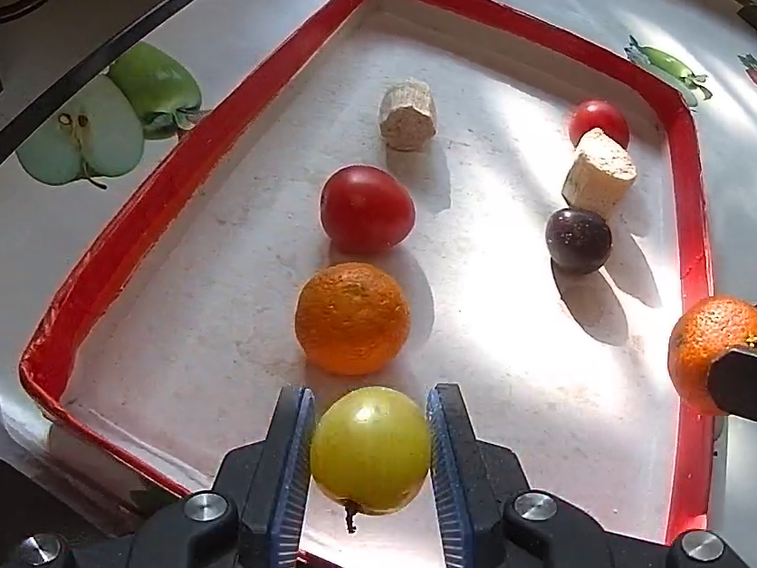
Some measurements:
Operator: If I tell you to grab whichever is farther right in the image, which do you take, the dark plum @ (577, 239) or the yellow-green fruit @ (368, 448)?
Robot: the dark plum
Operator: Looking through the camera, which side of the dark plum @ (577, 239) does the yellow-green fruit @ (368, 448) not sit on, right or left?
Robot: right
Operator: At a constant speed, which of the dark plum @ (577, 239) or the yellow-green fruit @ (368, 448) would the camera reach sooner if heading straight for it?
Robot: the yellow-green fruit
